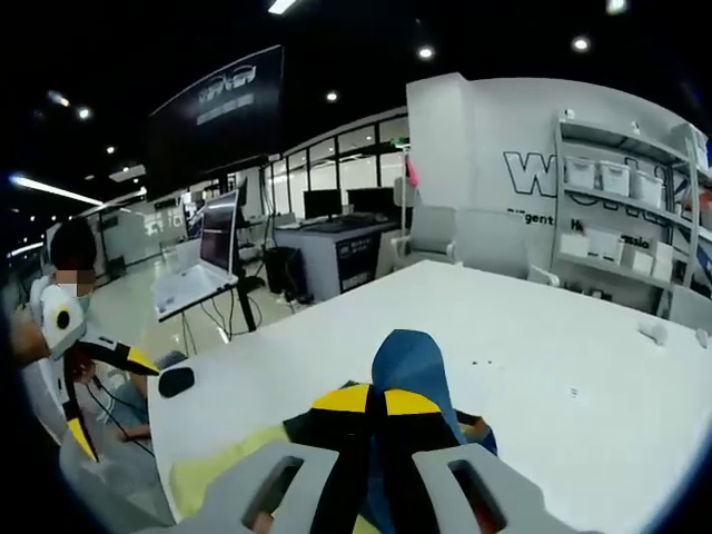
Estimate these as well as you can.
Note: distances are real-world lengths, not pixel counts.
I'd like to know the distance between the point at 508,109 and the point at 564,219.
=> 1.31 m.
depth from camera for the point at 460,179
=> 2.19 m.
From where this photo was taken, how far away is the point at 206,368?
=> 0.41 m.
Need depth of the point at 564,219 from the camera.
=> 1.68 m.
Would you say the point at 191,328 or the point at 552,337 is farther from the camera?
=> The point at 191,328.
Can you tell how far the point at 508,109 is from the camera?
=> 1.71 m.
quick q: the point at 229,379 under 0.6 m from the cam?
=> Yes.
